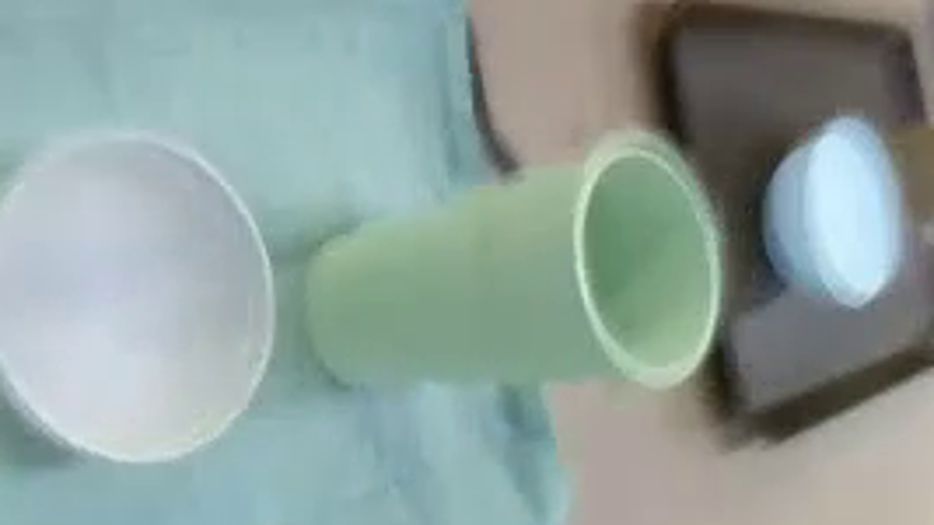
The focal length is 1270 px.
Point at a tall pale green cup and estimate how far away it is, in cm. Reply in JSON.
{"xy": [561, 271], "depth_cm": 44.3}
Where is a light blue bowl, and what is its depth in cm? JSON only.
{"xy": [834, 218], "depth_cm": 84.5}
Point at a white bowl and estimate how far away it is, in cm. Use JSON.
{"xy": [127, 320], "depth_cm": 48.2}
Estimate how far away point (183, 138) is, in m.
0.514
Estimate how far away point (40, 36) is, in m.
0.464
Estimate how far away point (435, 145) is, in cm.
63.5
